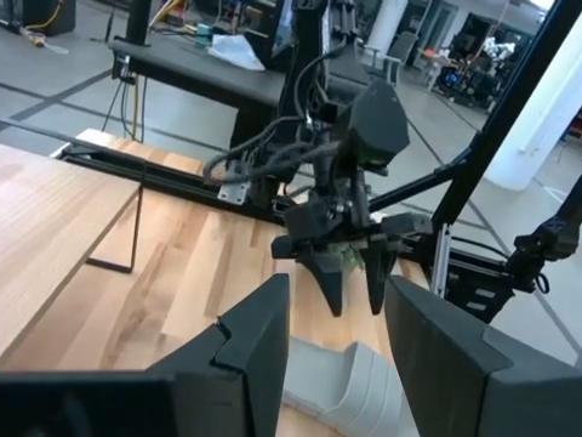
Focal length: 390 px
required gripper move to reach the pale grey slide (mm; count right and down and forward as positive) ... 36, 296, 284
